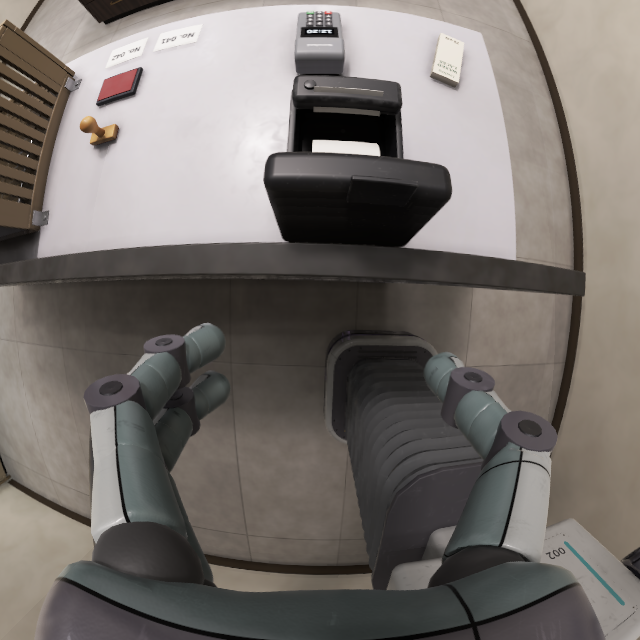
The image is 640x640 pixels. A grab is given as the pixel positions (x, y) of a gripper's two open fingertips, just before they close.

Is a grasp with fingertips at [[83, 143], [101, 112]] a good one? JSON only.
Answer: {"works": true}

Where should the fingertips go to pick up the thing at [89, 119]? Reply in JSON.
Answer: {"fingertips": [[86, 139], [100, 118]]}

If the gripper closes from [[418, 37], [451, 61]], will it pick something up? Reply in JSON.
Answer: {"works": false, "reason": "finger_hits_object"}

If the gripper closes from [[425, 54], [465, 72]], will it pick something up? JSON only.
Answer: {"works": true}

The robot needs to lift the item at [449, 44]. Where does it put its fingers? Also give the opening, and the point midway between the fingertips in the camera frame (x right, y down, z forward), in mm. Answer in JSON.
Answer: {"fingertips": [[429, 52], [464, 67]], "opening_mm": 73, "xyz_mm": [238, -488, 376]}

